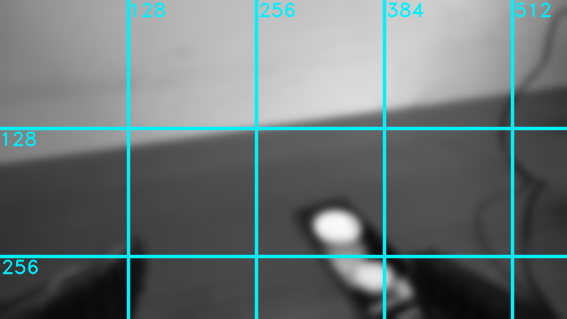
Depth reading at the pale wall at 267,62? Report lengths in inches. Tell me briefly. Depth: 22.3 in.
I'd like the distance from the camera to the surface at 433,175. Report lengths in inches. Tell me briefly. About 16.9 in from the camera.
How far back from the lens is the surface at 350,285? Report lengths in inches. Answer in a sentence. It's 10.7 in away.
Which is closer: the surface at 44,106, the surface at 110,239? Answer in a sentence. It's the surface at 110,239.
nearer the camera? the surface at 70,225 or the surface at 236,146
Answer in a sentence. I'd say the surface at 70,225.
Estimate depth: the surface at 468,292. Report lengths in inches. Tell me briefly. Close to 2.8 in.
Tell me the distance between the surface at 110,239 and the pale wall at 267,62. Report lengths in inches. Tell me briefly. Roughly 15.9 in in a straight line.
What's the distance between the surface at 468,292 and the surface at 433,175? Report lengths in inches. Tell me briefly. Around 15.8 in.
